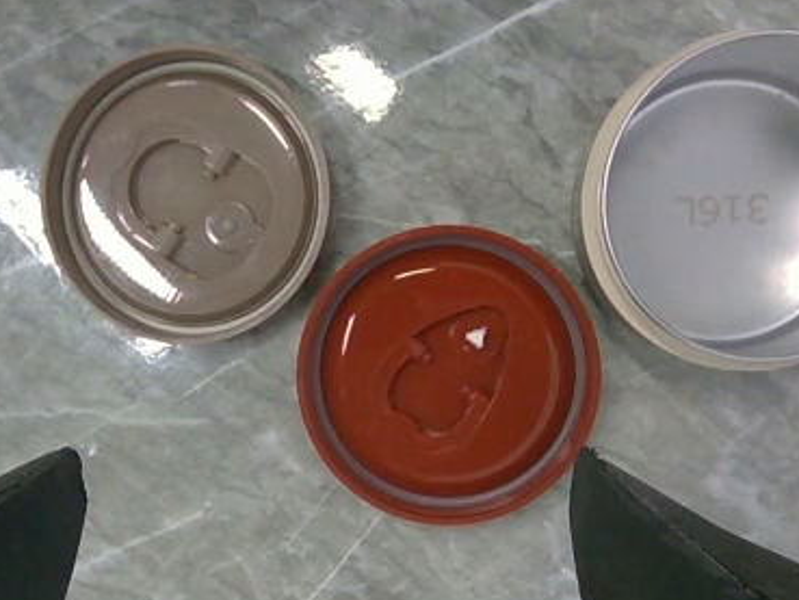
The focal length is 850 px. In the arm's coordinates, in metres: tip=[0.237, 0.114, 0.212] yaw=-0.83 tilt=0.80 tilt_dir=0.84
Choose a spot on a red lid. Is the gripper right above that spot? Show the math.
Red lid: pixel (449, 362)
Spot straight below the gripper: (393, 376)
Offset right in the image ≈ 0.022 m
Offset up in the image ≈ 0.005 m
Image right, in the arm's axes = (cos(yaw), sin(yaw)) = (cos(-0.83), sin(-0.83)) = (0.675, -0.738)
Image up, in the arm's axes = (-sin(yaw), cos(yaw)) = (0.738, 0.675)
Move = offset right * image right + offset up * image up = 0.022 * (0.675, -0.738) + 0.005 * (0.738, 0.675) = (0.019, -0.013) m
New position = tip + move = (0.237, 0.114) + (0.019, -0.013) = (0.256, 0.101) m
Length of the move = sqrt(0.019^2 + (-0.013)^2) = 0.023 m
Lined up (within 0.02 m)? 0.023 >= 0.02, so no
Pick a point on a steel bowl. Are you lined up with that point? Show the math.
Steel bowl: pixel (761, 183)
Spot straight below the gripper: (393, 376)
Offset right in the image ≈ 0.140 m
Offset up in the image ≈ 0.076 m
Image right, in the arm's axes = (cos(yaw), sin(yaw)) = (cos(-0.83), sin(-0.83)) = (0.675, -0.738)
Image up, in the arm's axes = (-sin(yaw), cos(yaw)) = (0.738, 0.675)
Move = offset right * image right + offset up * image up = 0.140 * (0.675, -0.738) + 0.076 * (0.738, 0.675) = (0.151, -0.052) m
New position = tip + move = (0.237, 0.114) + (0.151, -0.052) = (0.388, 0.062) m
Length of the move = sqrt(0.151^2 + (-0.052)^2) = 0.160 m
Lined up (within 0.02 m)? 0.160 >= 0.02, so no
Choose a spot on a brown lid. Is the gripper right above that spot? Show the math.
Brown lid: pixel (185, 183)
Spot straight below the gripper: (393, 376)
Offset right in the image ≈ -0.086 m
Offset up in the image ≈ 0.078 m
Image right, in the arm's axes = (cos(yaw), sin(yaw)) = (cos(-0.83), sin(-0.83)) = (0.675, -0.738)
Image up, in the arm's axes = (-sin(yaw), cos(yaw)) = (0.738, 0.675)
Move = offset right * image right + offset up * image up = -0.086 * (0.675, -0.738) + 0.078 * (0.738, 0.675) = (0.000, 0.116) m
New position = tip + move = (0.237, 0.114) + (0.000, 0.116) = (0.237, 0.230) m
Length of the move = sqrt(0.000^2 + 0.116^2) = 0.116 m
Lined up (within 0.02 m)? 0.116 >= 0.02, so no
